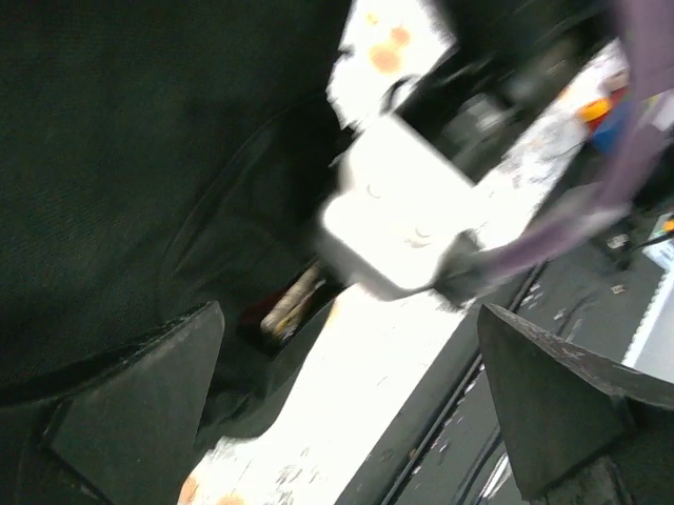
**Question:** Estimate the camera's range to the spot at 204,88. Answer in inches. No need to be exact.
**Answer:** 8

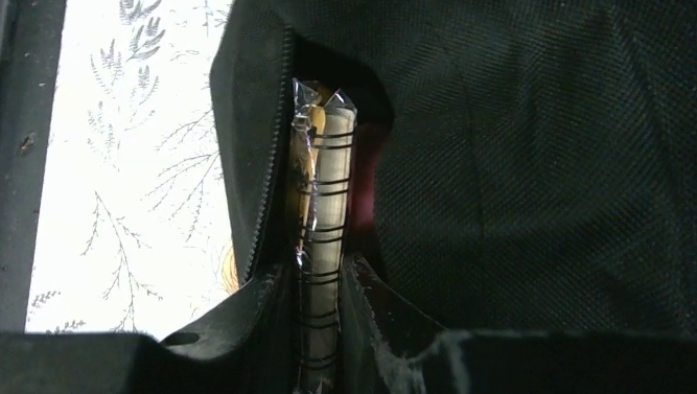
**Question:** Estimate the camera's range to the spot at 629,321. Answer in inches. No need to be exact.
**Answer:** 4

